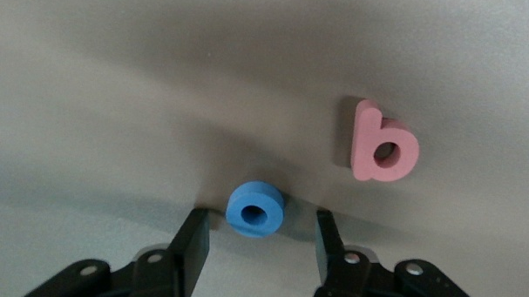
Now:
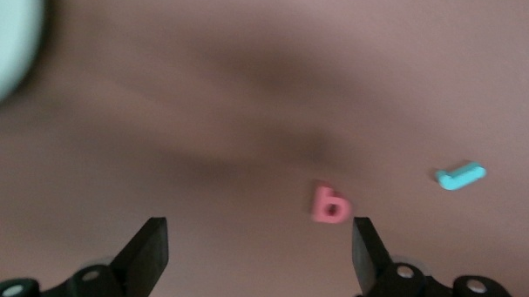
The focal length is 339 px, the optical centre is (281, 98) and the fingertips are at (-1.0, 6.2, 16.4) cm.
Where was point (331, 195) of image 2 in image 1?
[386, 126]
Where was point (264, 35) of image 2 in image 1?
out of view
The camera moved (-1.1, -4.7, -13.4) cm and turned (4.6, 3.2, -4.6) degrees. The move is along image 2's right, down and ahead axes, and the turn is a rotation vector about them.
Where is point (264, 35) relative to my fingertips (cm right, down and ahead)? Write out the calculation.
Same point in image 1: out of view, so can't triangulate
Depth by eye: about 22.5 cm
Right of the camera = (x - centre x) * depth / focal length = (264 - 281) * 22.5 / 339 = -1.1 cm
Down from the camera = (y - centre y) * depth / focal length = (35 - 98) * 22.5 / 339 = -4.2 cm
Offset = (right, down, depth) - fingertips = (-1.1, -4.2, 22.5) - (-1.0, 6.2, 16.4) = (-0.1, -10.4, 6.1) cm
If I closed now, would that point be between the fingertips? no
